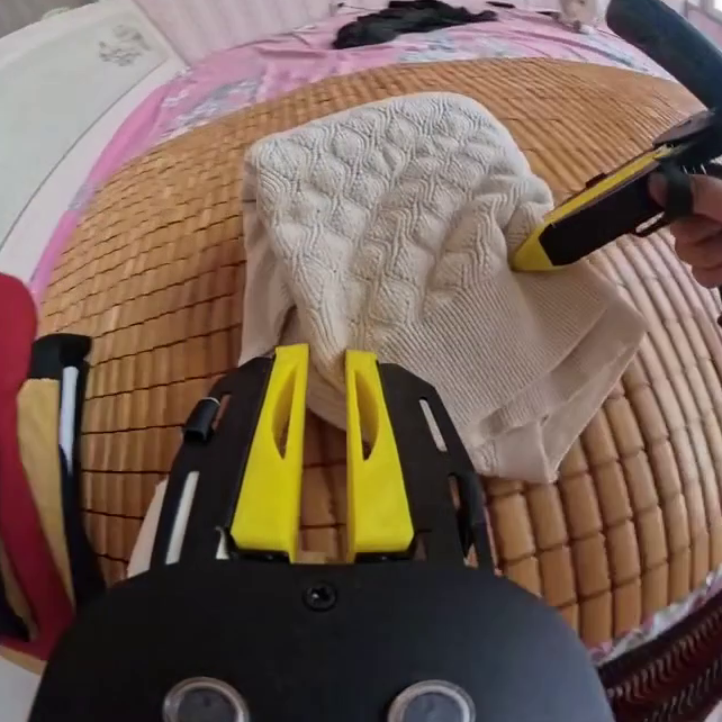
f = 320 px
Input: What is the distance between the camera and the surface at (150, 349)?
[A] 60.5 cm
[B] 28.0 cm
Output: B
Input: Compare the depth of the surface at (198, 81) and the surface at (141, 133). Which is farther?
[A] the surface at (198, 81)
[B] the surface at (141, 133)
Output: A
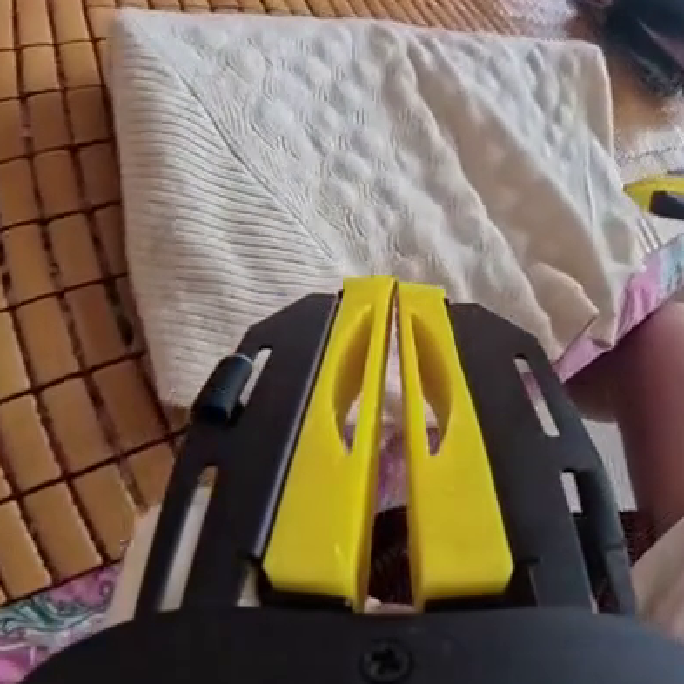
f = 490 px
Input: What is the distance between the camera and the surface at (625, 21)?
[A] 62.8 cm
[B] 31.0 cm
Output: A
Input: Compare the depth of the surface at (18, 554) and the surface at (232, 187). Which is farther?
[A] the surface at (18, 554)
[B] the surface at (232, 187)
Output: B
